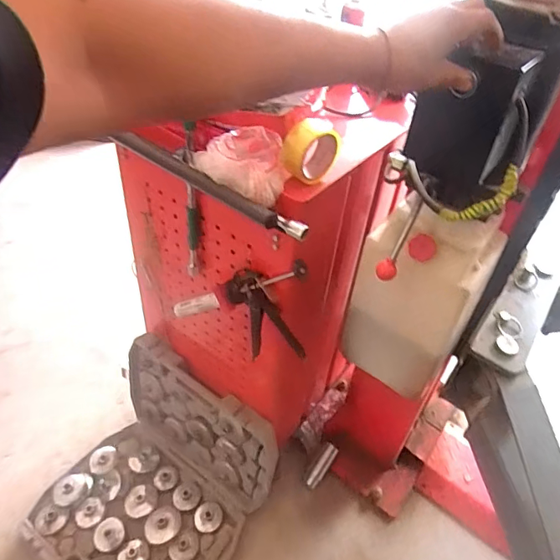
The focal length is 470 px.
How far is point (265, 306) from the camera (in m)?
0.844
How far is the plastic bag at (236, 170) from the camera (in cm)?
71.0
